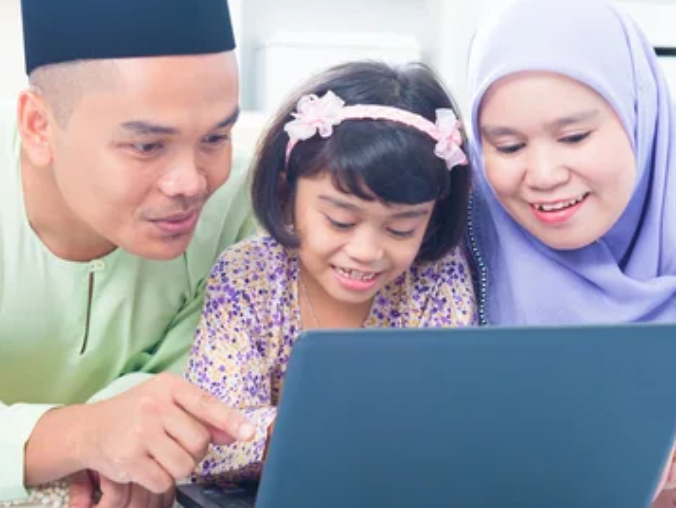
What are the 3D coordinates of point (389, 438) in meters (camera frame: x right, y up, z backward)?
(0.05, -0.18, -1.33)

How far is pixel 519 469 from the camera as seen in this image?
1405 mm

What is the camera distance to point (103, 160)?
61.3 inches

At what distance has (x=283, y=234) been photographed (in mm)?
1767

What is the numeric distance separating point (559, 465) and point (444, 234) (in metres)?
0.48

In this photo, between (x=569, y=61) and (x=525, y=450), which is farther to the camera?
(x=569, y=61)

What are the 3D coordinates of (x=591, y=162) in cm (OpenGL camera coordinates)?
(32, 12, -174)

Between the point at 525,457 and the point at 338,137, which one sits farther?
the point at 338,137

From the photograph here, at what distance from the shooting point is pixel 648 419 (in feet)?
4.64

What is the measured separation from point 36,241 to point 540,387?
76 cm

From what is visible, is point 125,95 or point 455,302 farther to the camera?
point 455,302

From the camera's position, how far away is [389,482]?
1.38m

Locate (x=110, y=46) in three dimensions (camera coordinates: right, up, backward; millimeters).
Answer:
(-261, 238, -1553)

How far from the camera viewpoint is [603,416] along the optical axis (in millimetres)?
1383

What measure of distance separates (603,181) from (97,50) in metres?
0.66

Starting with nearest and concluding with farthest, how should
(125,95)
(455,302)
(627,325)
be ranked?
(627,325), (125,95), (455,302)

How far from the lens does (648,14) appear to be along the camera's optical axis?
14.2 feet

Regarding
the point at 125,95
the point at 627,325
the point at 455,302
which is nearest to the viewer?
the point at 627,325

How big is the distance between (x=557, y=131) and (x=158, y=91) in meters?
0.53

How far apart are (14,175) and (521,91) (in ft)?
2.21

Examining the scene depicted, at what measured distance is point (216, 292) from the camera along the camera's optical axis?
1778mm

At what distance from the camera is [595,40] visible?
1.81 meters

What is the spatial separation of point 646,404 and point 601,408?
0.05 metres
